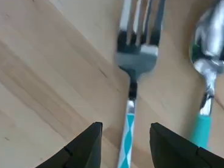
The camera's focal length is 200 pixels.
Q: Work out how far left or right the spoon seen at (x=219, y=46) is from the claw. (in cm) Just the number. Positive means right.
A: +5.7
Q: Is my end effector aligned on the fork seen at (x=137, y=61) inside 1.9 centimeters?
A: No.
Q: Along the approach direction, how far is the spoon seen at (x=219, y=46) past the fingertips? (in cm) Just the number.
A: 3.1
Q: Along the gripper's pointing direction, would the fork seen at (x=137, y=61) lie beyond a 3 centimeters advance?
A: Yes.
